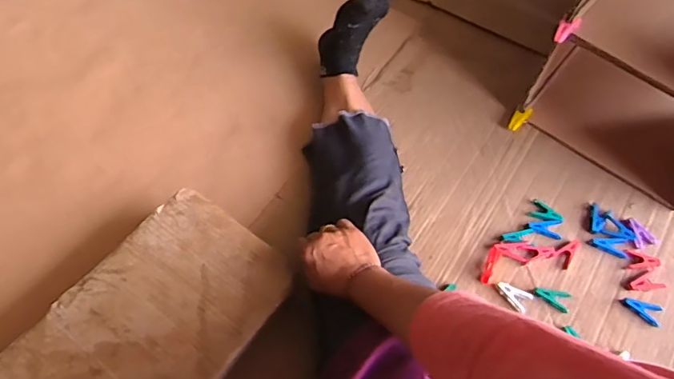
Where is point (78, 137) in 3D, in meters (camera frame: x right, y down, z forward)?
(-0.422, -0.085, 0.834)

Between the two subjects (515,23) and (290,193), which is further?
(515,23)

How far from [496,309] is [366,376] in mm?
197

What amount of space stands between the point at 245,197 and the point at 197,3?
0.419 meters

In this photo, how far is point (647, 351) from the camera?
2.338ft

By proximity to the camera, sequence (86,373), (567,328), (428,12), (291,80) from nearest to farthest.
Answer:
(86,373) < (567,328) < (291,80) < (428,12)

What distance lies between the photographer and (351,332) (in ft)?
2.026

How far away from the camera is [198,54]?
0.918m

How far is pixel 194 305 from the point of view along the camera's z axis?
630 mm

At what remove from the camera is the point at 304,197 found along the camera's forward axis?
0.797 metres

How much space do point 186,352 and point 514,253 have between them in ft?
1.588

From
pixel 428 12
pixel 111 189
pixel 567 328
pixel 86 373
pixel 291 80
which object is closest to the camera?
pixel 86 373

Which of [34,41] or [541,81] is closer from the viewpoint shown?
[541,81]

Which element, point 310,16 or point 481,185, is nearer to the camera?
point 481,185

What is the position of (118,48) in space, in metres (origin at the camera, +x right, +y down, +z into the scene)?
(-0.388, -0.252, 0.912)

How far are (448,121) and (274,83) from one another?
1.028ft

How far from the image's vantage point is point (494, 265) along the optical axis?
759mm

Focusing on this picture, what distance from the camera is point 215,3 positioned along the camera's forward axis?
983mm

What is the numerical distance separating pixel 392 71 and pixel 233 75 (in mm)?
284

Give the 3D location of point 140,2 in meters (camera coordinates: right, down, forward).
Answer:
(-0.368, -0.350, 0.960)

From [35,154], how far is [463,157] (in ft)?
2.274

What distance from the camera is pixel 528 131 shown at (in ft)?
2.856

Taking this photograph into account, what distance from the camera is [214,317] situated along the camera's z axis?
2.052ft
